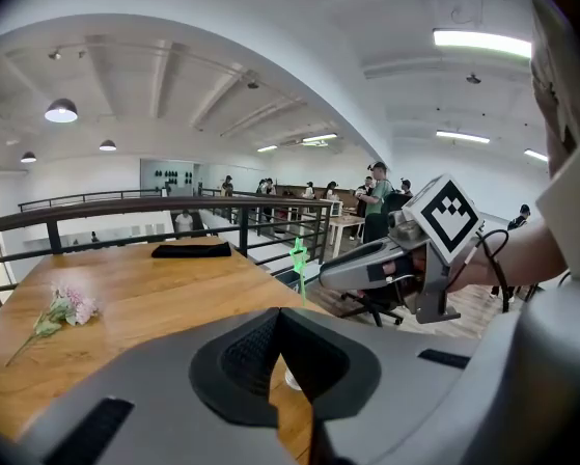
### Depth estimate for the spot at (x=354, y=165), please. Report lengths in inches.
179.5 inches

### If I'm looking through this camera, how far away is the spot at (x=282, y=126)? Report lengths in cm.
444.8 centimetres

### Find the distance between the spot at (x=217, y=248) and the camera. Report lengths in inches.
27.0 inches

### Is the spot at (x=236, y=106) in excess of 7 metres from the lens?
no

